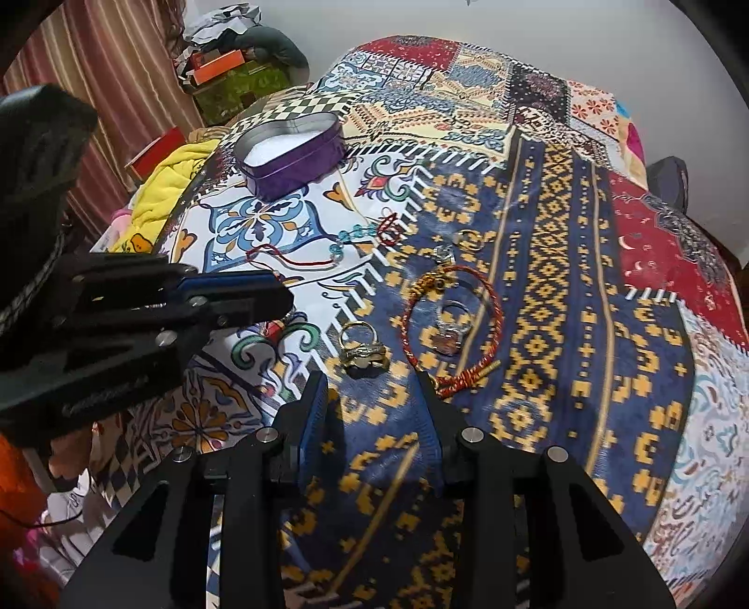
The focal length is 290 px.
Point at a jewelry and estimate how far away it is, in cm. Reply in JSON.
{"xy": [363, 356], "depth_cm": 14.1}
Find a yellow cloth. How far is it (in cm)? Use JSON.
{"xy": [172, 174], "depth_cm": 42.7}
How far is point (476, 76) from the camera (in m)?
0.436
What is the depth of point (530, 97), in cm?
39.5
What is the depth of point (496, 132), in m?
0.194
